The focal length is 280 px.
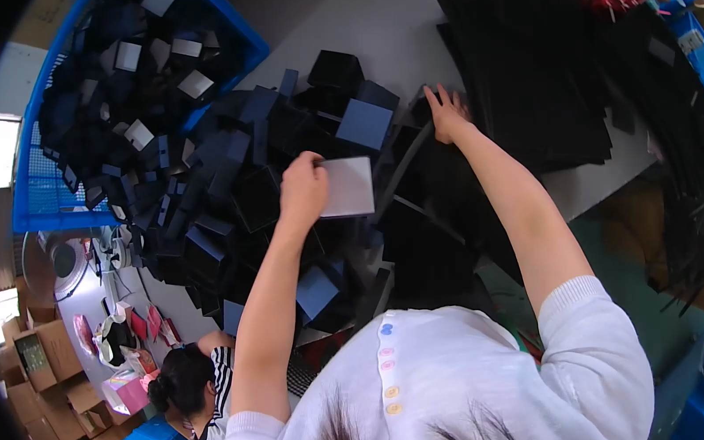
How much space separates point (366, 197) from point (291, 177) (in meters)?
0.11

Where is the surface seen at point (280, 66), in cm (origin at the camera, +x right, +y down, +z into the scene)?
(-20.7, -41.7, 64.7)

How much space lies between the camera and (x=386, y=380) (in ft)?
0.75

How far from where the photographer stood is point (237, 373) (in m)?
0.29

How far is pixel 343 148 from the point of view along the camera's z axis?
505 mm

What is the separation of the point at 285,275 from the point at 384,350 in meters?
0.16

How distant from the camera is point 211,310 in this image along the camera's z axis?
592 mm

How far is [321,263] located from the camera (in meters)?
0.54

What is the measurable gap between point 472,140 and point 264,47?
59.0cm

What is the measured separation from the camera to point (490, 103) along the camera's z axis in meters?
0.39

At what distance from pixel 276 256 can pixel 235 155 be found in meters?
0.18

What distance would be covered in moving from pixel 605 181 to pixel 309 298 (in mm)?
769

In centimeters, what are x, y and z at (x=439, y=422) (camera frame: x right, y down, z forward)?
(5.9, 15.0, 15.3)

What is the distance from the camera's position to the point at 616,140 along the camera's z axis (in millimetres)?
444

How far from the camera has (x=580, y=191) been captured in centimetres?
48.3

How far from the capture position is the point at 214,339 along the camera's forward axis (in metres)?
0.65

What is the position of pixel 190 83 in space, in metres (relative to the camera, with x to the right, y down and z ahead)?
(-0.436, -0.352, 0.560)

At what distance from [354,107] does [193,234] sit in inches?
14.84
